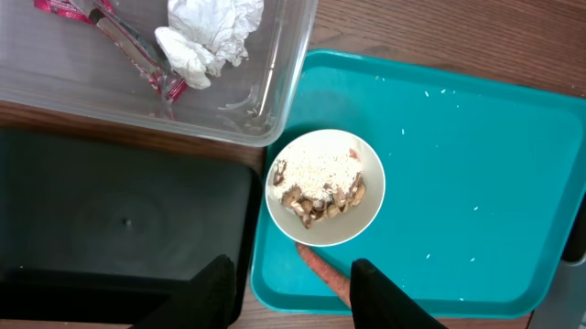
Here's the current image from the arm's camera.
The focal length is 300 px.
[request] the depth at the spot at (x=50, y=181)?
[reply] It's about 29.2 centimeters away.
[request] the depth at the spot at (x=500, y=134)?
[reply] It's about 35.8 centimeters away.
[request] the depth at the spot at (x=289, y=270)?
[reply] It's about 35.6 centimeters away.
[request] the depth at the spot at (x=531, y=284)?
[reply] It's about 41.7 centimeters away.
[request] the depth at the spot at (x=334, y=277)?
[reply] It's about 34.6 centimeters away.
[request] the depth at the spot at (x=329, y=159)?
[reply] It's about 31.4 centimeters away.
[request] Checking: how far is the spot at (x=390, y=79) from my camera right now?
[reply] It's roughly 32.1 centimeters from the lens.
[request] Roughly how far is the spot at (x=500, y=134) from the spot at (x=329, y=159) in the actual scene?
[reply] My estimate is 22.0 centimeters.
